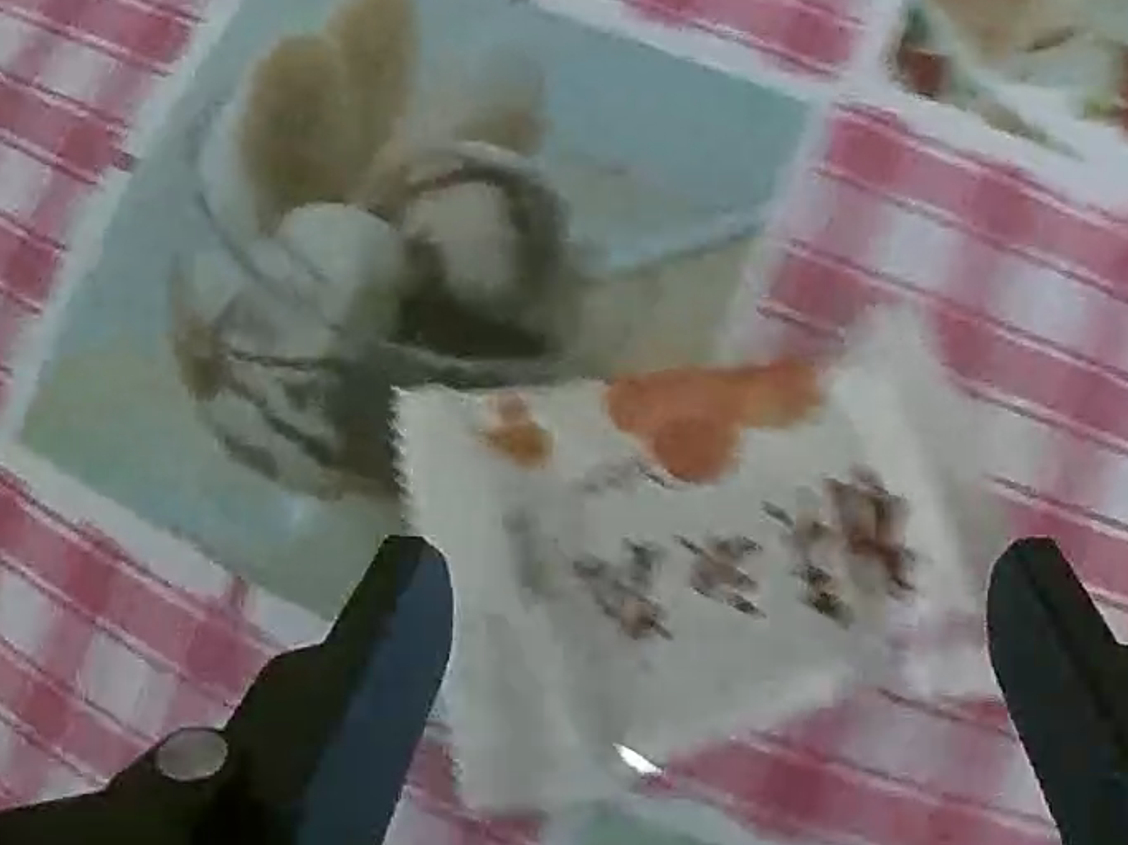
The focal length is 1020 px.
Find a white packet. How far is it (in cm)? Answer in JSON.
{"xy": [684, 558], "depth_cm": 14.5}
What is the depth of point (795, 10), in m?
0.186
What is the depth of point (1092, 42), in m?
0.189
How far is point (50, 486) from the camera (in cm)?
15.3
